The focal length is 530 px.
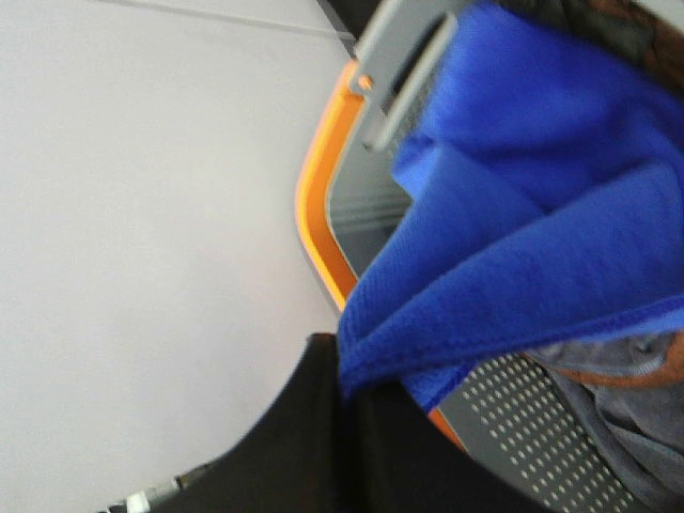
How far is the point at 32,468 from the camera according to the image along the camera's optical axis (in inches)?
13.15

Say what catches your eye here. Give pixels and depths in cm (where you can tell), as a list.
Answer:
- towel (534,235)
- orange-rimmed grey basket (316,203): 43.2 cm

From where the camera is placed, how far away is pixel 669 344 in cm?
36.1

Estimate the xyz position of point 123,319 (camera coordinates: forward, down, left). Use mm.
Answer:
(406, 66, 166)

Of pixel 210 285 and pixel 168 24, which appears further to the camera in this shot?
pixel 168 24

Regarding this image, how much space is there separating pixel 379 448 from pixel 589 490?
382 mm

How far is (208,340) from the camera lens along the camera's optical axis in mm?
430

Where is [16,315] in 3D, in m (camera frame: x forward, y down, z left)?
(0.374, 0.058, 0.227)

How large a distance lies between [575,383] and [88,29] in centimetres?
55.5

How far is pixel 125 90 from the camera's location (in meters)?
0.52

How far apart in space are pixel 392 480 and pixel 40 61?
0.54 meters

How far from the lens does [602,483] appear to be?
38.6cm

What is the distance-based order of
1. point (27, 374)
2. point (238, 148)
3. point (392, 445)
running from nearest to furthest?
1. point (392, 445)
2. point (27, 374)
3. point (238, 148)

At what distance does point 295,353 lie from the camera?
0.46 metres

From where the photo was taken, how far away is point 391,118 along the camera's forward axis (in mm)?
421

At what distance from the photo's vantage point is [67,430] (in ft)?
1.16

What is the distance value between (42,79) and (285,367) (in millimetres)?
338

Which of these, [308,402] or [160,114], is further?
[160,114]
